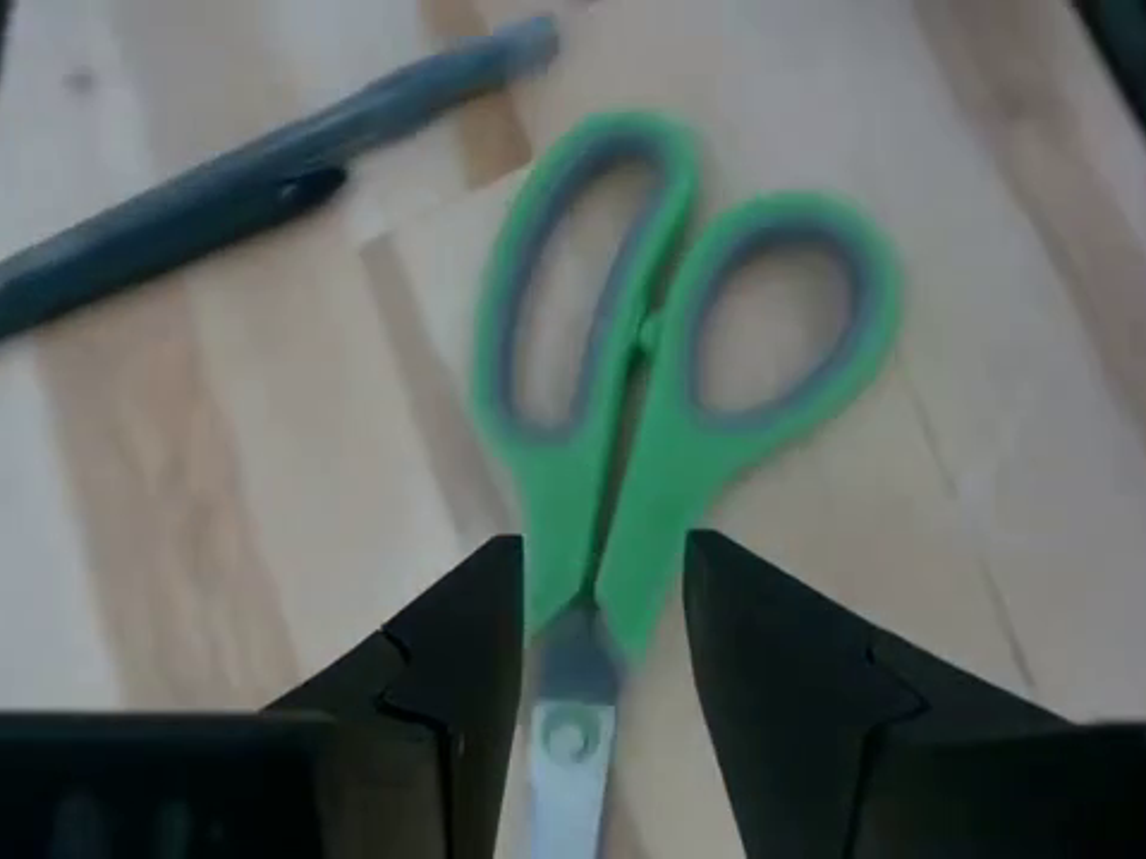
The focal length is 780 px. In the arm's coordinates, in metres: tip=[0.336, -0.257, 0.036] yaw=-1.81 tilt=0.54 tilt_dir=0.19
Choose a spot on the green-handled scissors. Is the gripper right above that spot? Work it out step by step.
Green-handled scissors: pixel (604, 570)
Going straight down, the gripper lands at: (636, 565)
Offset right in the image: about -0.006 m
Offset up in the image: about 0.000 m
Image right, in the arm's axes = (cos(yaw), sin(yaw)) = (cos(-1.81), sin(-1.81)) = (-0.237, -0.972)
Image up, in the arm's axes = (-sin(yaw), cos(yaw)) = (0.972, -0.237)
Move = offset right * image right + offset up * image up = -0.006 * (-0.237, -0.972) + 0.000 * (0.972, -0.237) = (0.001, 0.006) m
Target = tip + move = (0.336, -0.257) + (0.001, 0.006) = (0.337, -0.251) m
Distance to move = sqrt(0.001^2 + 0.006^2) = 0.006 m
Lined up (within 0.02 m)? 0.006 < 0.02, so yes
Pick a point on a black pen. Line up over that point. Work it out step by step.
Black pen: pixel (178, 223)
Going straight down, the gripper lands at: (636, 565)
Offset right in the image: about -0.103 m
Offset up in the image: about 0.076 m
Image right, in the arm's axes = (cos(yaw), sin(yaw)) = (cos(-1.81), sin(-1.81)) = (-0.237, -0.972)
Image up, in the arm's axes = (-sin(yaw), cos(yaw)) = (0.972, -0.237)
Move = offset right * image right + offset up * image up = -0.103 * (-0.237, -0.972) + 0.076 * (0.972, -0.237) = (0.098, 0.082) m
Target = tip + move = (0.336, -0.257) + (0.098, 0.082) = (0.434, -0.175) m
Distance to move = sqrt(0.098^2 + 0.082^2) = 0.128 m
Lined up to begin with (within 0.02 m)? 0.128 >= 0.02, so no
